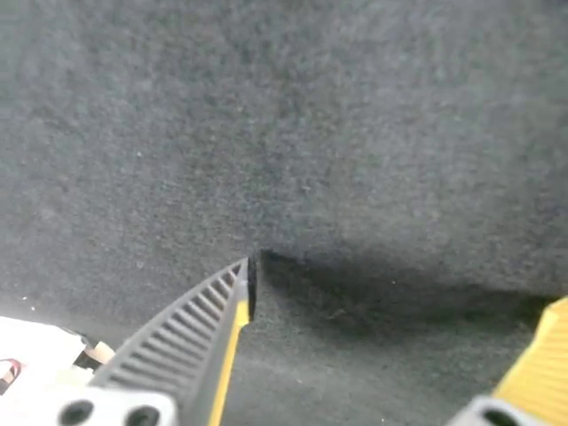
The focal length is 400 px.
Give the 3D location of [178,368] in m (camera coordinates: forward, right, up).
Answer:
(0.088, -0.021, -0.035)

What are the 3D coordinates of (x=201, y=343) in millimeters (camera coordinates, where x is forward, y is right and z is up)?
(95, -17, -32)

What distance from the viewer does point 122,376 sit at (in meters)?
0.084

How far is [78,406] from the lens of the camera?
0.072 metres

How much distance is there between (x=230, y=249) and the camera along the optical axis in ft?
0.564

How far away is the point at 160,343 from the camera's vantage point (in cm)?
9.4

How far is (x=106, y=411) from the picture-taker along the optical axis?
2.83 inches

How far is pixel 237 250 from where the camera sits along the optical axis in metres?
0.170

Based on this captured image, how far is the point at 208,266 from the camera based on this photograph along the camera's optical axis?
186mm

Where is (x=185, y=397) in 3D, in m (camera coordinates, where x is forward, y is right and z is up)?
(0.080, -0.018, -0.037)

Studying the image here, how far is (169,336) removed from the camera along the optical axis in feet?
0.314

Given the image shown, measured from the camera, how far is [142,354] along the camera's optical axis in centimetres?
9.0
